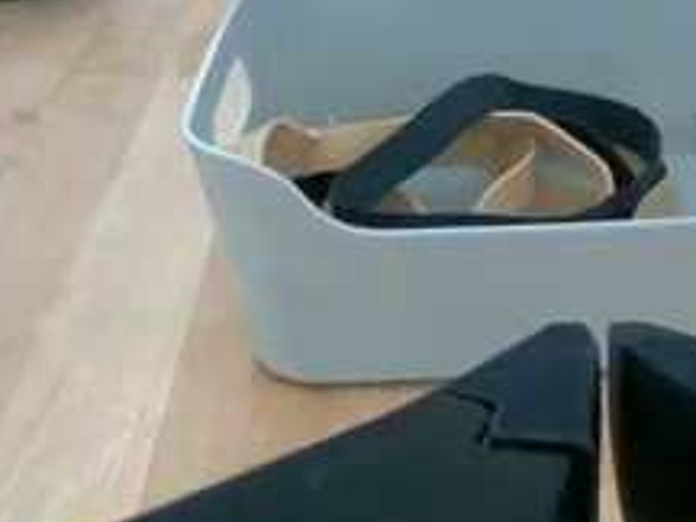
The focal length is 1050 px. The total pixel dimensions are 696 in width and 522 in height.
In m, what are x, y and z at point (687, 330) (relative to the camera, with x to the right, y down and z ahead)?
(0.096, 0.020, 0.287)

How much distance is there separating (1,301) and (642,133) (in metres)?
0.226

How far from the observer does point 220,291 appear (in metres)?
0.358

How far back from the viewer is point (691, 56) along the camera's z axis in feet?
1.231

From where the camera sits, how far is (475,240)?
271 millimetres

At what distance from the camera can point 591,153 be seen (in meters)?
0.332

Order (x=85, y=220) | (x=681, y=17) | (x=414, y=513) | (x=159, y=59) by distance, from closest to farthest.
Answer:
(x=414, y=513) < (x=681, y=17) < (x=85, y=220) < (x=159, y=59)

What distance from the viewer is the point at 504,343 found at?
0.965 feet

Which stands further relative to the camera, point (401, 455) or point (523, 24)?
point (523, 24)

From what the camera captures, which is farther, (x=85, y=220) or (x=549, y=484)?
(x=85, y=220)

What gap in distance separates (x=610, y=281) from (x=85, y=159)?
246 millimetres

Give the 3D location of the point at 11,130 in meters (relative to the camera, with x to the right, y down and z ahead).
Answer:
(-0.143, -0.057, 0.469)

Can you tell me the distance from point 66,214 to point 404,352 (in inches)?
6.65

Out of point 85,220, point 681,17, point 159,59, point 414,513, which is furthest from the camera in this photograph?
point 159,59

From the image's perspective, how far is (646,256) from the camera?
27.1 cm

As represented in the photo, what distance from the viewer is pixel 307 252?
0.916 feet

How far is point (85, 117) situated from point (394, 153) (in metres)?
0.184

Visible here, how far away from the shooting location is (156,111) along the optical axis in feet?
1.551

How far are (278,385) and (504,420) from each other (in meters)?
0.249

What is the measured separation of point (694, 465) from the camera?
77mm

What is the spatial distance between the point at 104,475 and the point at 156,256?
0.339ft

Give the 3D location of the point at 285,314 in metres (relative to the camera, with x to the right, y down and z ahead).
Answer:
(-0.016, 0.014, 0.297)

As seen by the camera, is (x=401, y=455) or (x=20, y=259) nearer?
(x=401, y=455)
